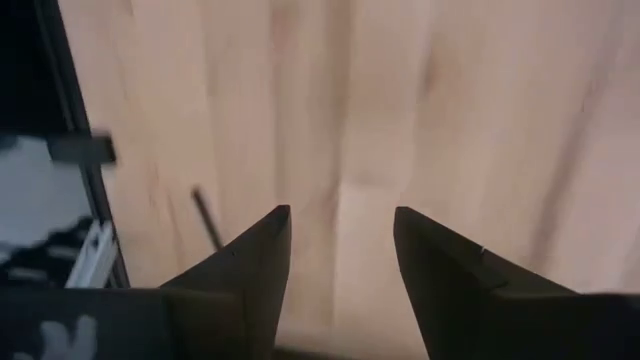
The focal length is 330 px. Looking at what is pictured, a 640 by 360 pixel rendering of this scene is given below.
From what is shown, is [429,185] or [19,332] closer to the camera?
[19,332]

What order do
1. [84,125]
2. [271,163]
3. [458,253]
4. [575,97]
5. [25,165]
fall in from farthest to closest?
[25,165] > [84,125] > [271,163] > [575,97] > [458,253]

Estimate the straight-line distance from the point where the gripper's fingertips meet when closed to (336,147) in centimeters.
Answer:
11.5

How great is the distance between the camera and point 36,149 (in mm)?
273

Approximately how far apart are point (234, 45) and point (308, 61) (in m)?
0.050

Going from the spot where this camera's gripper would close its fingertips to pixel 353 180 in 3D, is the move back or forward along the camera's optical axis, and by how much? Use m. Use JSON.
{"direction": "forward", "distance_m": 0.113}

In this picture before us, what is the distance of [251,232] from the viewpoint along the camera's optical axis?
8.3 cm

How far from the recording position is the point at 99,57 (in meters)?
0.230

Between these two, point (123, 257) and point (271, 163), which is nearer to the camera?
point (271, 163)

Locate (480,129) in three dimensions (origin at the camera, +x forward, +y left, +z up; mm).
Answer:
(194, -98, 31)

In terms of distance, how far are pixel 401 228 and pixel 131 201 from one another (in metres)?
0.250

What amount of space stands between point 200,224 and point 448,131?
199 mm

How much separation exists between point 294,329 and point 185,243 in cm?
12.0

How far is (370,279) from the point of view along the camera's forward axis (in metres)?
0.248

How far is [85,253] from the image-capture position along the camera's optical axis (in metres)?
0.275

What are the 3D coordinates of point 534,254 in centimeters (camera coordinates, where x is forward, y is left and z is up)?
(21.4, -14.4, -4.8)

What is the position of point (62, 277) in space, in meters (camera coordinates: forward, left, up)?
(0.326, 0.259, -0.097)

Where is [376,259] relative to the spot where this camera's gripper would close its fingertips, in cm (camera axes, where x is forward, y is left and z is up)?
(13.2, -3.3, -3.9)

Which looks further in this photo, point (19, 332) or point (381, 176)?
point (381, 176)

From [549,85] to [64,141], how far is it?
13.32 inches

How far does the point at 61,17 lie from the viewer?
0.225 m

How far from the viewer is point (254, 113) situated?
22.0cm

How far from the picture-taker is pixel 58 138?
257 millimetres

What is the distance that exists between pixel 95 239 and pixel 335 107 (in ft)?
0.795

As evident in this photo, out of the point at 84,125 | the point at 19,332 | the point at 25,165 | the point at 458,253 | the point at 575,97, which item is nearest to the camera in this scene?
the point at 19,332

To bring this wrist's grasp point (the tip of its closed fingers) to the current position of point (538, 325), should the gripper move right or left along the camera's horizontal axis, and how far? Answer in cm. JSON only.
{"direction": "right", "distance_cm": 2.2}

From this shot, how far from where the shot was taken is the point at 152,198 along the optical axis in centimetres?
26.5
